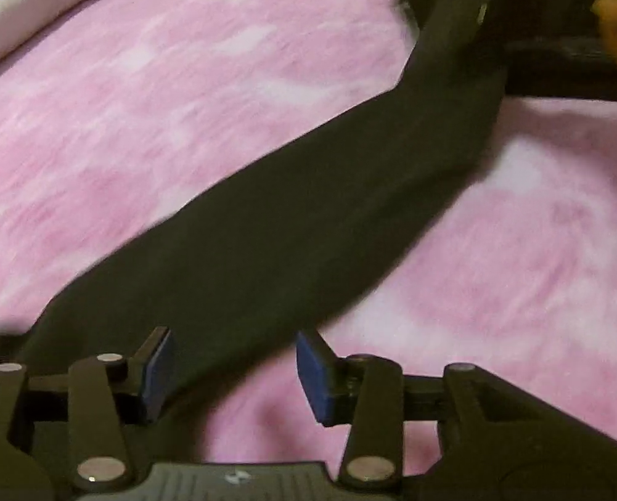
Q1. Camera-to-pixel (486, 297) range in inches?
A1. 9.8 inches

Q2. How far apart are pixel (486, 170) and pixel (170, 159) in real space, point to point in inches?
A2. 9.5 inches

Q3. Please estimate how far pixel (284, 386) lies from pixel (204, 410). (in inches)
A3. 1.7 inches

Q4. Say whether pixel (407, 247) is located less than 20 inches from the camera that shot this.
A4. yes

